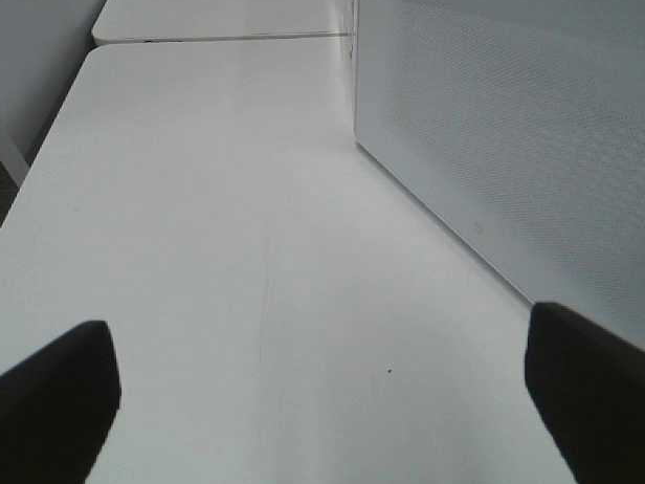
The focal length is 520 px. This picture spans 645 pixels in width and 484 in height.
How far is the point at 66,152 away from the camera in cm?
56.7

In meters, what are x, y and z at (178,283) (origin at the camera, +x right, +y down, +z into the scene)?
(-0.123, 0.035, 0.445)

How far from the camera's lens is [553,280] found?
0.379 meters

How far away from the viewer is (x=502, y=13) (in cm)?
31.4

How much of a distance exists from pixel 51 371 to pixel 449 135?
36.4 centimetres

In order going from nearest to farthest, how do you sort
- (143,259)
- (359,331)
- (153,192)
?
(359,331) < (143,259) < (153,192)

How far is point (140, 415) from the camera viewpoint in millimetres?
372

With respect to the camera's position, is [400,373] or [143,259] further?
[143,259]

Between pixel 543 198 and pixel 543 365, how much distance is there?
26.0 centimetres

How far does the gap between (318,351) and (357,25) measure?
0.286 m

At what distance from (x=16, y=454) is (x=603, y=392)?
3.94 inches

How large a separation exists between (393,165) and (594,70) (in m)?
0.244

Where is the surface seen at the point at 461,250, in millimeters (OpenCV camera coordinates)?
(122, 8, 456)

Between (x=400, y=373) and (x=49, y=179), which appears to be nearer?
(x=400, y=373)

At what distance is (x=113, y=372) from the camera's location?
12.1 cm

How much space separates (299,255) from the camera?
0.460 m

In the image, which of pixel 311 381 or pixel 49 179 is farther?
pixel 49 179

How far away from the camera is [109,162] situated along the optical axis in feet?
1.811

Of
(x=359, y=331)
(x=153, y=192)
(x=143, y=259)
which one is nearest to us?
(x=359, y=331)

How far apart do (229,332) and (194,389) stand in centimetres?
5.0

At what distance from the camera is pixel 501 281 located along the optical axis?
434mm

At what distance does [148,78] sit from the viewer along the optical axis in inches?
25.89

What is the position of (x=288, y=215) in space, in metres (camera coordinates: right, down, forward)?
(-0.032, -0.026, 0.492)
